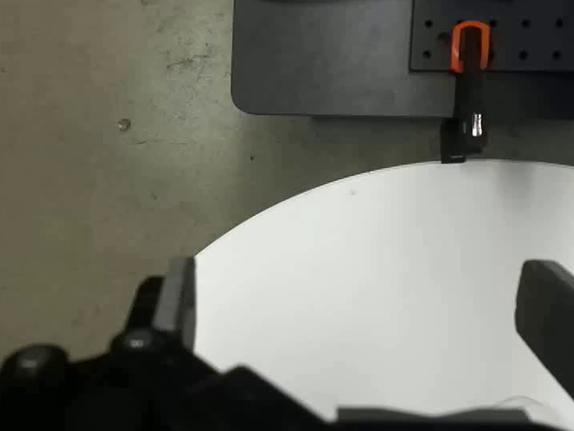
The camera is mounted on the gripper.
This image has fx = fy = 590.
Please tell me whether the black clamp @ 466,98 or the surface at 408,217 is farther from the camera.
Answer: the surface at 408,217
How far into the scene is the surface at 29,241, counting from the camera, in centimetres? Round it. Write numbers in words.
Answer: one hundred sixty-one centimetres
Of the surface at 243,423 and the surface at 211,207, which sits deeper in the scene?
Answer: the surface at 211,207
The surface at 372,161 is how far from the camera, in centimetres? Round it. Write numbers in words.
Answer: one hundred forty-five centimetres
